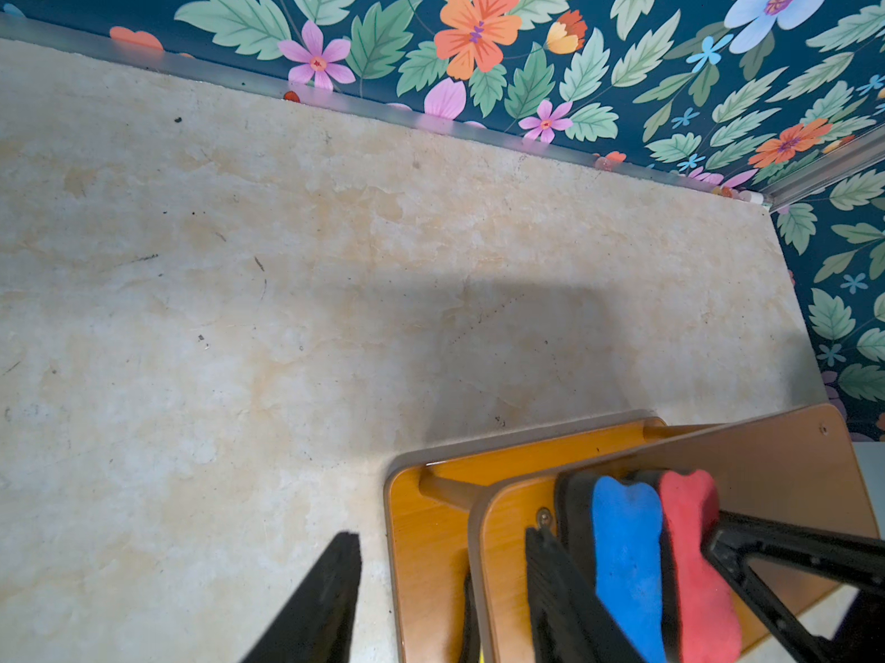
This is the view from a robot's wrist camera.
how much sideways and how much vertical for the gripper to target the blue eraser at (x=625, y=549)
right by 6.8 centimeters, then down by 4.7 centimeters

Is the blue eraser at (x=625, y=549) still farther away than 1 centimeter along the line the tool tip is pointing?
yes

